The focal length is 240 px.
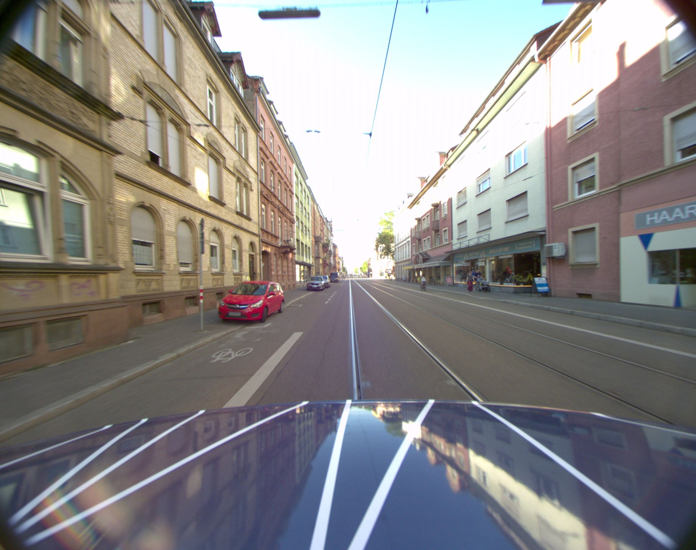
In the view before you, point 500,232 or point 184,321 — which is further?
point 500,232

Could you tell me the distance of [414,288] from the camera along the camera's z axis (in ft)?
92.9

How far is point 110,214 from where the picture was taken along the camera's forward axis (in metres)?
5.76

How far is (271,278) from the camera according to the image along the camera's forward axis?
68.7 feet

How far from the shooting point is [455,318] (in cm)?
901

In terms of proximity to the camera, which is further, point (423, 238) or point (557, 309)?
point (423, 238)

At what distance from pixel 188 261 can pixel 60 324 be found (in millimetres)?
6214

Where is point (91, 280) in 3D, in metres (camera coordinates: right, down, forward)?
(-5.61, 0.06, 5.32)

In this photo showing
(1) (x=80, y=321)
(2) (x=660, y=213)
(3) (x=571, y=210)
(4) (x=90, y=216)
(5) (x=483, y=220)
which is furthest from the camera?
(5) (x=483, y=220)

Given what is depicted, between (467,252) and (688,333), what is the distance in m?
17.6

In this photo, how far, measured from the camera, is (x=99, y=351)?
5.32 m

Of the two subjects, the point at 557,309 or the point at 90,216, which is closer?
the point at 90,216

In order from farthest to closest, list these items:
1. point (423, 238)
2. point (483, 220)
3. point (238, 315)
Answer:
point (423, 238), point (483, 220), point (238, 315)

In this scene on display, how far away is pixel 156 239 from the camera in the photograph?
28.3 feet

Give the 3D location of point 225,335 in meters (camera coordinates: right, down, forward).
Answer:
(-3.77, 1.75, 7.44)

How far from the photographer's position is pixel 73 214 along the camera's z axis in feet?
17.4

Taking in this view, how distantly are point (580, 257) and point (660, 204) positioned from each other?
3839mm

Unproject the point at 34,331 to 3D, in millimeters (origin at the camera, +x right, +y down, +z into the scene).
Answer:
(-5462, 934, 4241)

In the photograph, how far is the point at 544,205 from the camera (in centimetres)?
1398

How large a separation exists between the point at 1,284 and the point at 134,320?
3887 mm

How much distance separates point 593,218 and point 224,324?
16.6 metres

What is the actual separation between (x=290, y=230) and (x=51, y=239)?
23587 mm

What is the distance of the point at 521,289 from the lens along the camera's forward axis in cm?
1668
